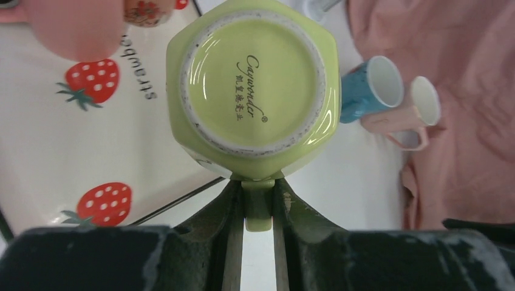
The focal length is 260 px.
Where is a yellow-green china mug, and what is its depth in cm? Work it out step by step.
Position in the image: (252, 75)
Edges: (192, 156), (335, 42)
Apparent size = sqrt((335 - 192)**2 + (156 - 42)**2) = 183 px
Physical size ~ 7.2 cm
Depth = focal length * physical size / apparent size = 260 * 7.2 / 183 = 10.2 cm
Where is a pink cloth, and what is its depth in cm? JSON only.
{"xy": [446, 39], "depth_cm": 48.8}
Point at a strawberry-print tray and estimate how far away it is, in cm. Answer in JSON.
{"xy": [97, 166], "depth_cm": 26.6}
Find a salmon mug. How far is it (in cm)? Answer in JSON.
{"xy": [78, 26], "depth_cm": 22.7}
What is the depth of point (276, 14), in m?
0.095
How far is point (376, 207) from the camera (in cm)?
48.1
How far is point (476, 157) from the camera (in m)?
0.489
